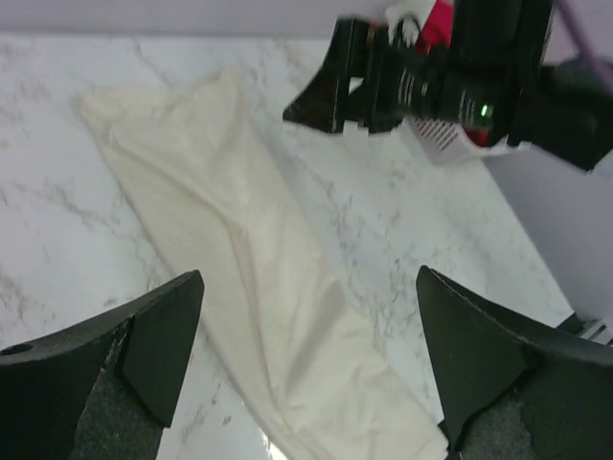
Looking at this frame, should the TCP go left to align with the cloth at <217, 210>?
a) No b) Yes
b
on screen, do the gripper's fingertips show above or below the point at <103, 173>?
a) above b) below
b
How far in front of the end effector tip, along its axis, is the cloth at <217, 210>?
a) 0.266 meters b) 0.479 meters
a
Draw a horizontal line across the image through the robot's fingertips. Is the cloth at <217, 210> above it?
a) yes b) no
a
